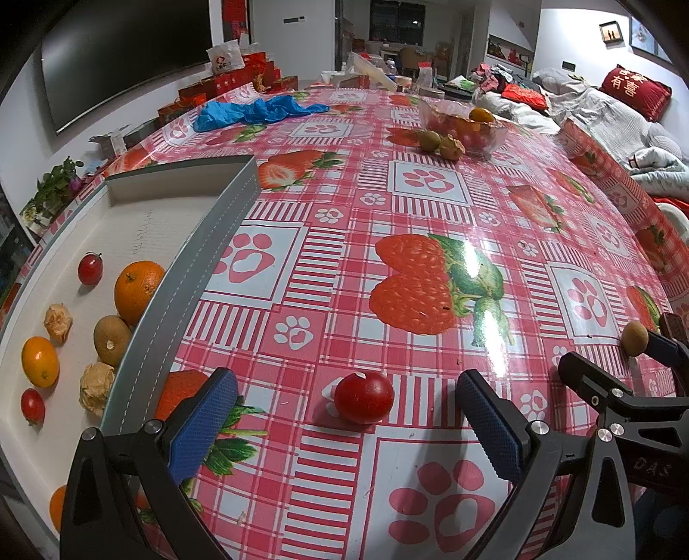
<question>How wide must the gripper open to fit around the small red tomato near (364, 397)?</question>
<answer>roughly 2.3 cm</answer>
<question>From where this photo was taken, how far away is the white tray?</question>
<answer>roughly 18.8 cm</answer>
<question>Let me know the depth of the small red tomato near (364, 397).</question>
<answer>roughly 9.3 cm</answer>
